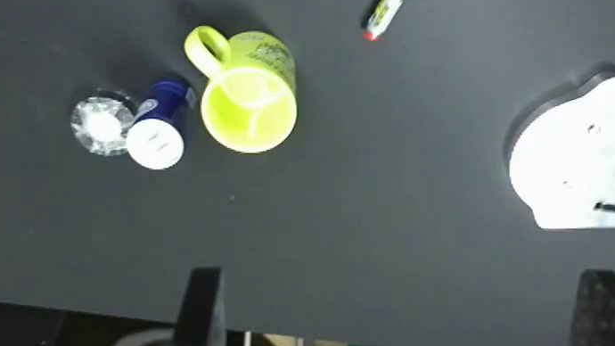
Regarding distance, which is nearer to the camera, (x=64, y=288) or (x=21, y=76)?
(x=21, y=76)

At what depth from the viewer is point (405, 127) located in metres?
0.73

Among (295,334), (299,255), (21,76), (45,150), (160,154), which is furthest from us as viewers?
(295,334)

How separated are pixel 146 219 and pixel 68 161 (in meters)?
0.11

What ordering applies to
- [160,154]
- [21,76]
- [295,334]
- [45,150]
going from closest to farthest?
[160,154], [21,76], [45,150], [295,334]

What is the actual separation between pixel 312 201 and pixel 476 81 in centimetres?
22.7

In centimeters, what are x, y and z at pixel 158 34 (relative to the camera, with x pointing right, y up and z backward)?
(-15.2, 14.0, -66.8)

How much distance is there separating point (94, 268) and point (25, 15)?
1.081ft

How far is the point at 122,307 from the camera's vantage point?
0.86 m

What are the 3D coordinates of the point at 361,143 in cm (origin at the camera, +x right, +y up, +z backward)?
(5.9, 3.3, -73.6)

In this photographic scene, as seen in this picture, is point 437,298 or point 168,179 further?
point 437,298

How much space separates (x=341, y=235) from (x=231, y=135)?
237 mm

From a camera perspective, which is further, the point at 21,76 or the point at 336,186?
the point at 336,186

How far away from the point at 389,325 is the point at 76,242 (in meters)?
0.43

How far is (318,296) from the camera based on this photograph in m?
0.86

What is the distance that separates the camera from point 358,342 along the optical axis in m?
0.90

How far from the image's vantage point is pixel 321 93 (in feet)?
2.31

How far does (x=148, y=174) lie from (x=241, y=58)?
213 mm

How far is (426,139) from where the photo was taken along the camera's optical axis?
734mm

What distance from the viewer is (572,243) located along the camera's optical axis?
2.667 ft

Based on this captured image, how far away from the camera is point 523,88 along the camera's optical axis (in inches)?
27.71

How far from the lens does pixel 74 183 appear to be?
29.96 inches

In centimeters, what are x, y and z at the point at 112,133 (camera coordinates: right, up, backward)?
(-21.1, 4.2, -70.2)
